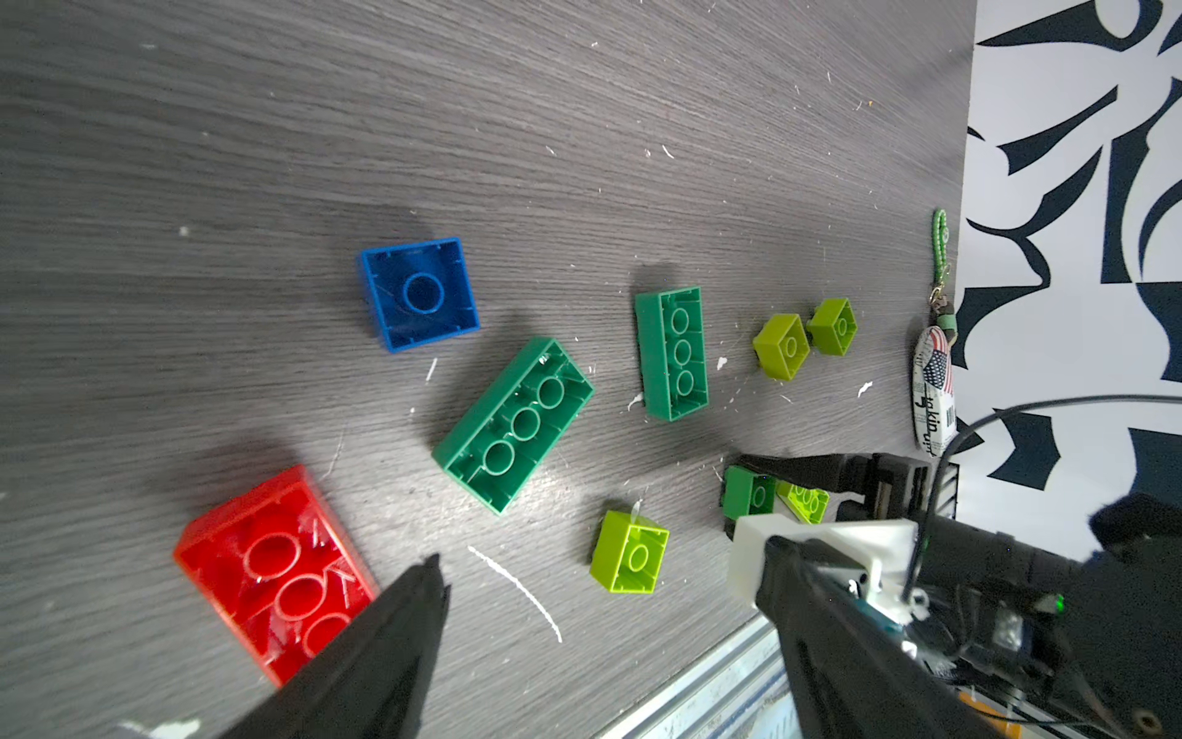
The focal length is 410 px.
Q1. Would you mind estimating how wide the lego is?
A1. My estimate is 3.5 cm.

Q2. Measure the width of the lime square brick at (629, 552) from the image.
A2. roughly 3.8 cm

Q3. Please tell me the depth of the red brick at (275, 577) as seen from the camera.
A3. Estimated at 12.2 cm.

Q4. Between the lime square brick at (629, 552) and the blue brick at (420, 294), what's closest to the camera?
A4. Pretty sure it's the blue brick.

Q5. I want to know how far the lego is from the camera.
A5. 17.1 cm, roughly.

